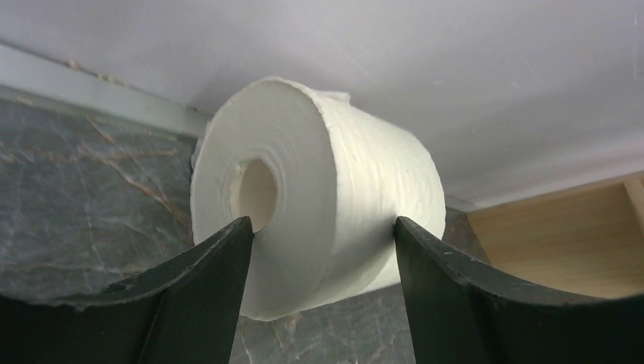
In this picture, how far from the camera is the roll near [334, 189] in centimeters? Leave out the unit.
12.0
What is the depth separation between pixel [465, 289] and pixel [320, 158], the farther of the two in centimeters? Leave out the unit.
4.9
As seen in the photo, which lies farther from the camera: pixel [27, 250] or pixel [58, 74]?
pixel [58, 74]
What is the depth value of pixel [216, 259] in centimeters? Leave out the unit.
9.7
